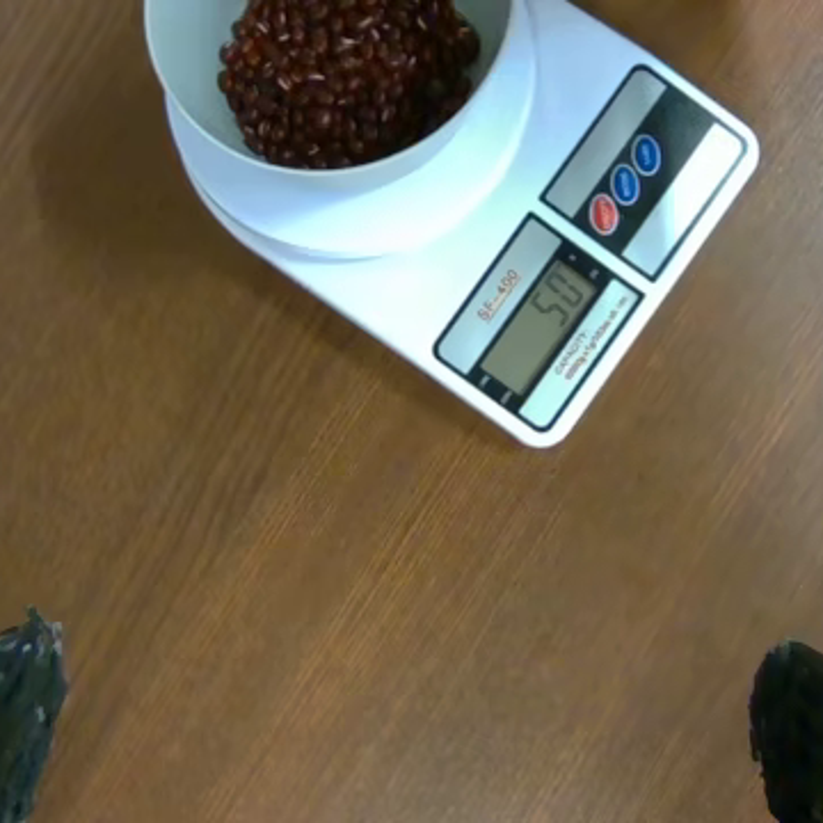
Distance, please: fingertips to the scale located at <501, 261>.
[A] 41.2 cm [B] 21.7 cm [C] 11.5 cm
B
